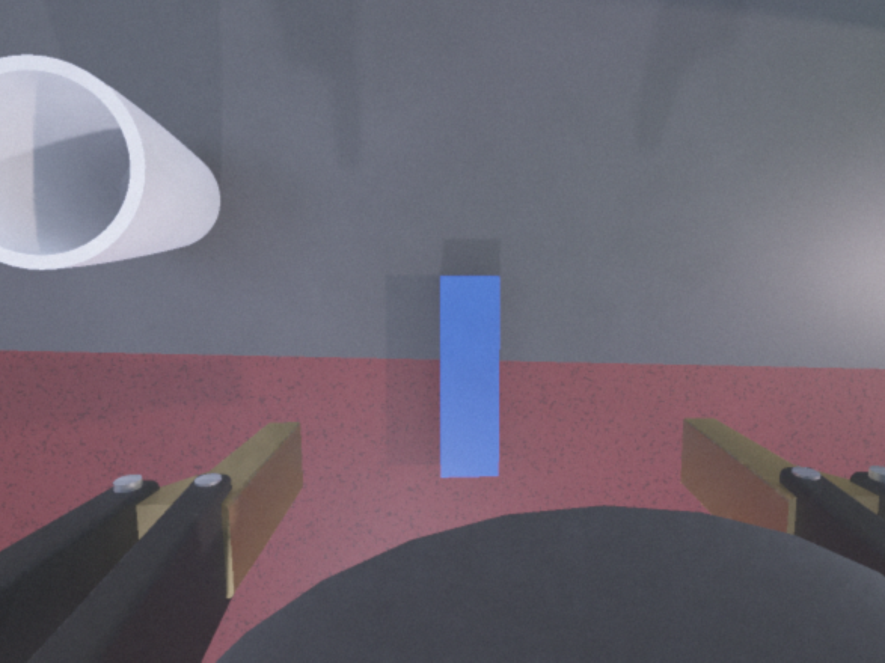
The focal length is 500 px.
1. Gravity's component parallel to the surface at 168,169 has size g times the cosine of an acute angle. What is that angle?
5°
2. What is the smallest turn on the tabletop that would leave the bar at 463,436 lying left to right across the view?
90°
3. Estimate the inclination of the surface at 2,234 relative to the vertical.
4°
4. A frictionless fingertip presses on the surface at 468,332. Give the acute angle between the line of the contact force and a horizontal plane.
90°
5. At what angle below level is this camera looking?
82°
